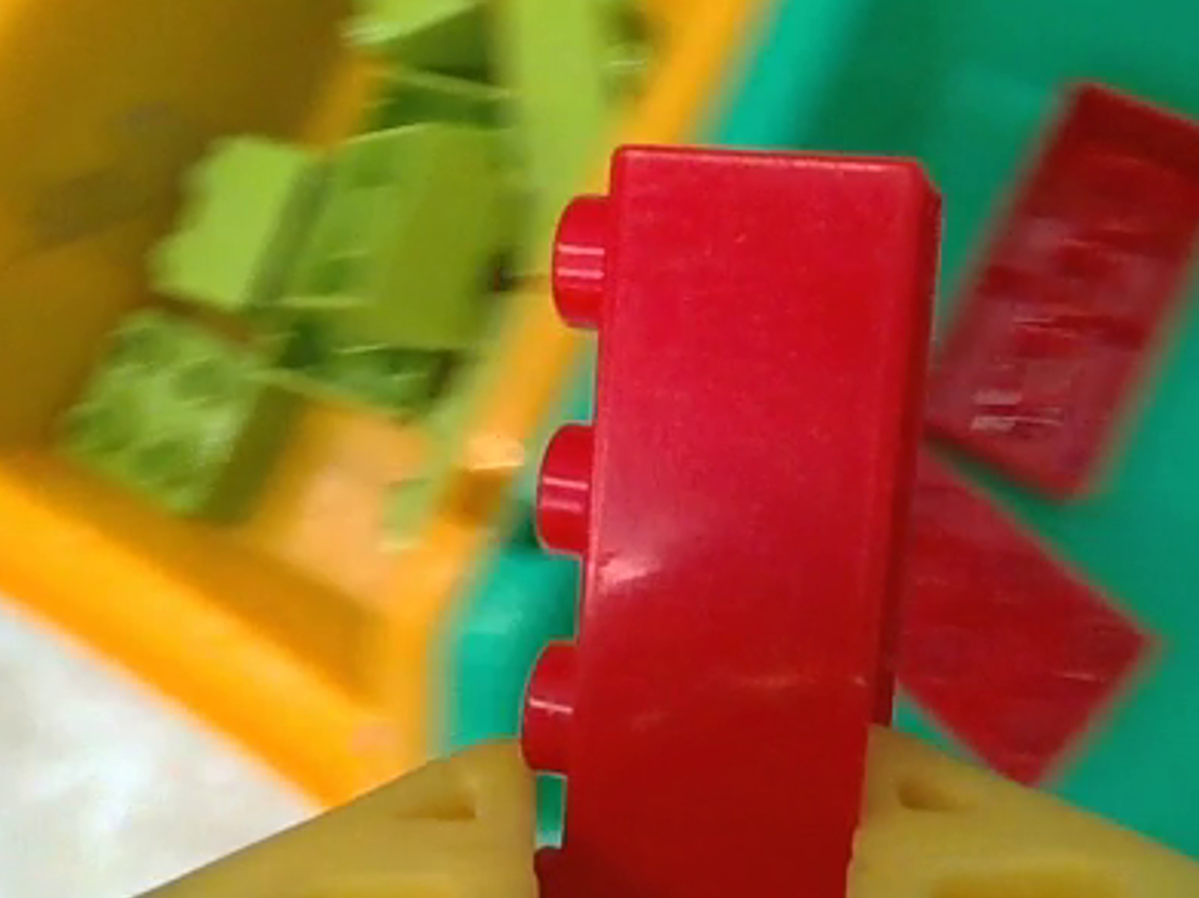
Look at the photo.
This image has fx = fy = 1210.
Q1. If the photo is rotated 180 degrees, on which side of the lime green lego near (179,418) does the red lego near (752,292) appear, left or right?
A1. left

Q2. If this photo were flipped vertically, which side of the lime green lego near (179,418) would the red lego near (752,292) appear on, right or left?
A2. right

